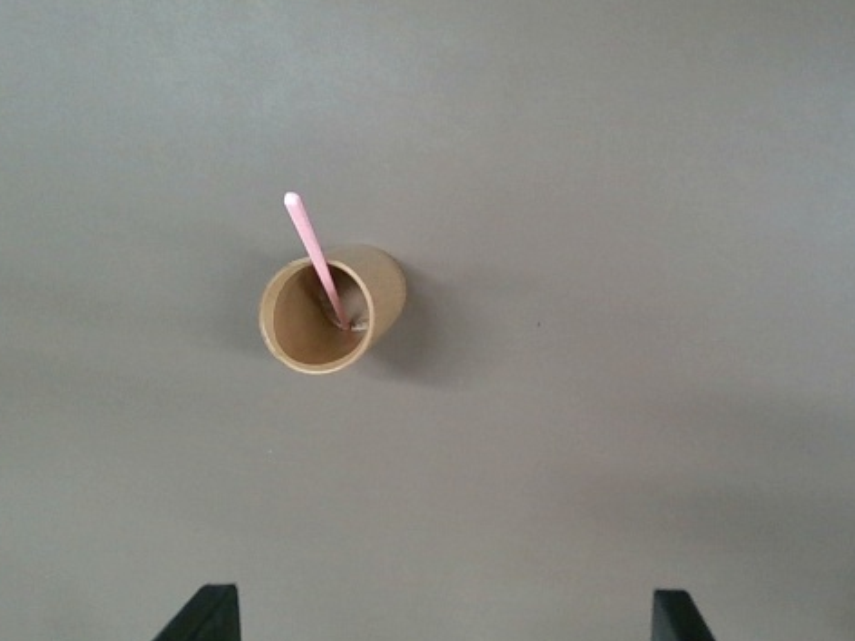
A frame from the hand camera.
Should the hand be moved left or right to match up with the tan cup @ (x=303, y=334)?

Left

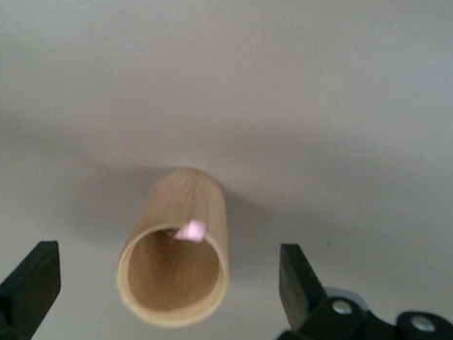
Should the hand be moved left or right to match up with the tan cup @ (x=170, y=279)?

Left

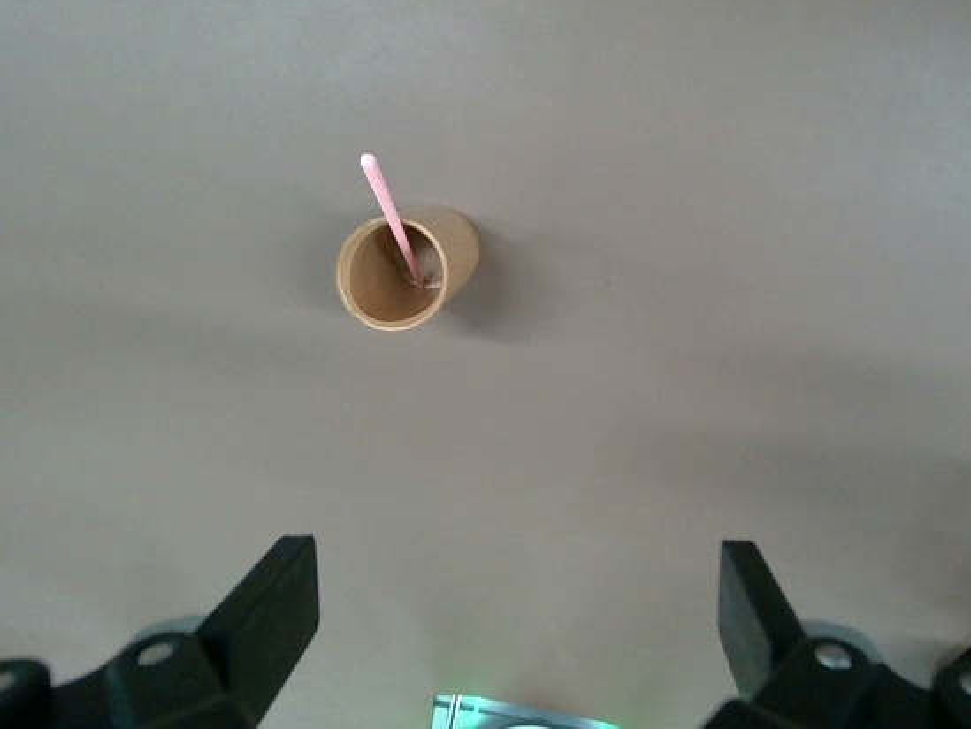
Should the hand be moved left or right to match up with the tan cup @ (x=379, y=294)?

Left

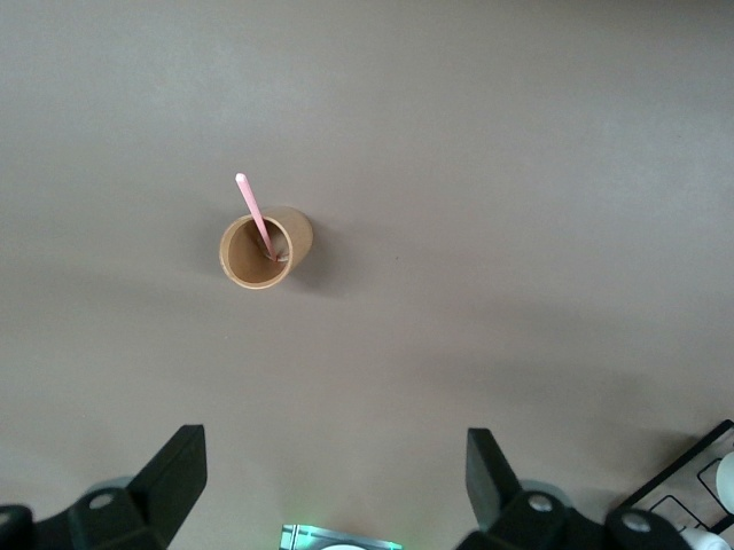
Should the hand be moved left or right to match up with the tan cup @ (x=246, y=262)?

Left

